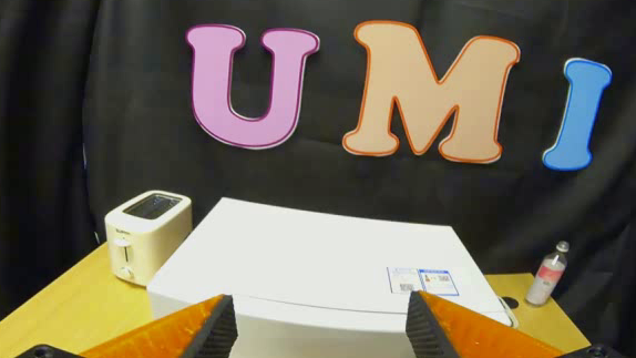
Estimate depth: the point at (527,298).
673 mm
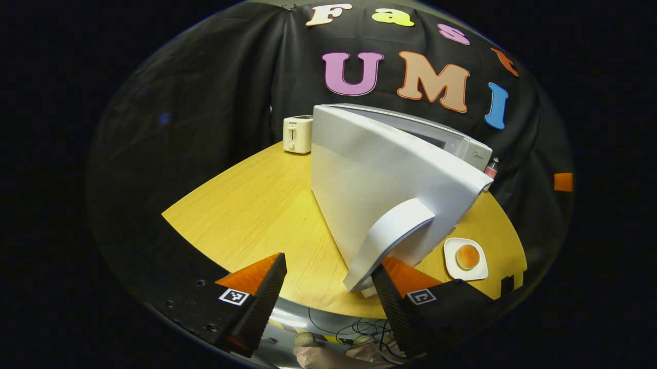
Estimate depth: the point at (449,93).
441 mm
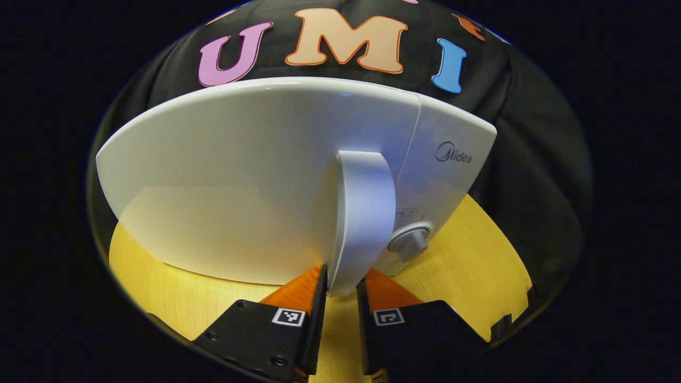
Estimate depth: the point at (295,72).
339 mm
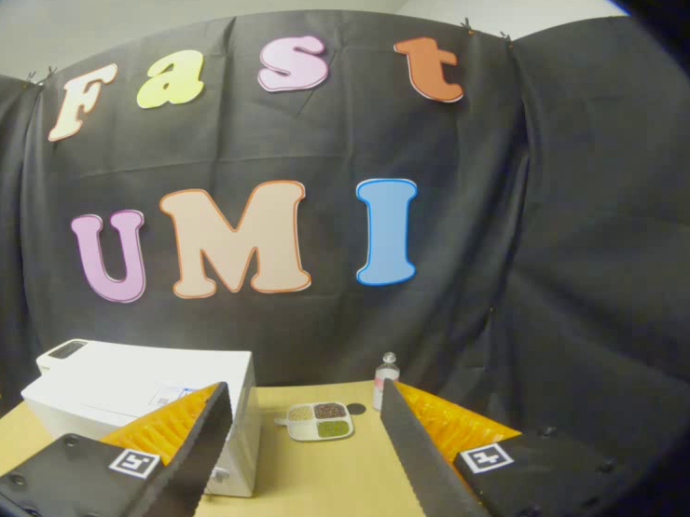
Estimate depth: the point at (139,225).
626 mm
